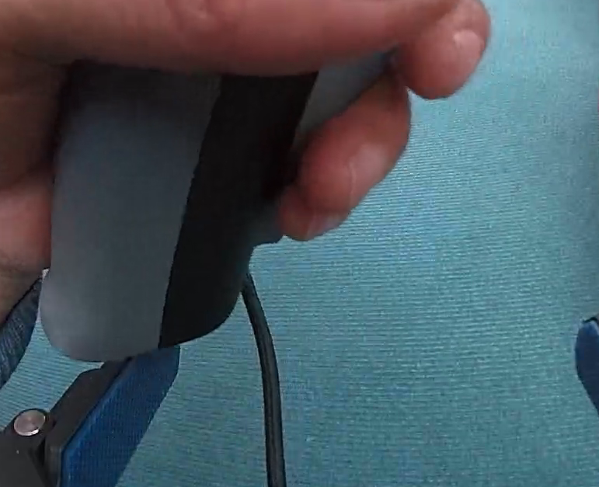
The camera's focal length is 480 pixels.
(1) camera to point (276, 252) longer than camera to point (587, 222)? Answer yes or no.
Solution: Yes.
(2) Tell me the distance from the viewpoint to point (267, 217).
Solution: Its depth is about 7.9 cm.
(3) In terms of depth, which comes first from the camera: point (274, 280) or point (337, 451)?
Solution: Point (337, 451), it seems.
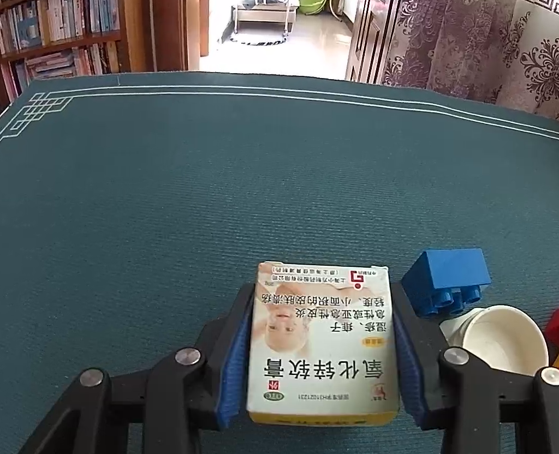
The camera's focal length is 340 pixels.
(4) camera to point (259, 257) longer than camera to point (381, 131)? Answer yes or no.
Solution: No.
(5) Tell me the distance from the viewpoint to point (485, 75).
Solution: Its depth is about 43.8 cm.
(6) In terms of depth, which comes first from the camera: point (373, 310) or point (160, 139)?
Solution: Point (373, 310), it seems.
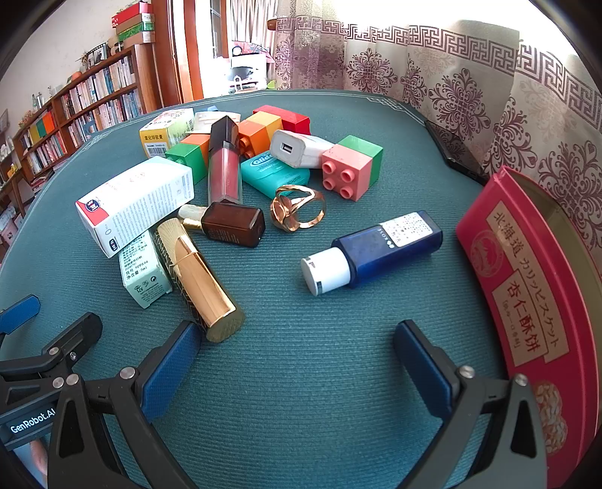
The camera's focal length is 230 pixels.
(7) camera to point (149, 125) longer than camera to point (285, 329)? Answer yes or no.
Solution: Yes.
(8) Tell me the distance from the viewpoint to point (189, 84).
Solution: Its depth is about 118.7 cm.
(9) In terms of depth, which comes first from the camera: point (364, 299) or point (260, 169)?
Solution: Point (364, 299), it seems.
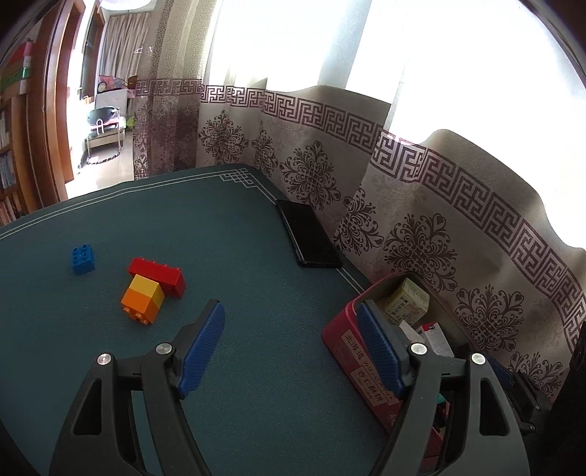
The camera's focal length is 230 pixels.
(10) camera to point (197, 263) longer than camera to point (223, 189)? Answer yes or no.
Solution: No.
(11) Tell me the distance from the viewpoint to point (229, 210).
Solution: Its depth is about 37.8 cm.
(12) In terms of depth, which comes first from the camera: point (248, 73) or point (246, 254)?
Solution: Point (246, 254), it seems.
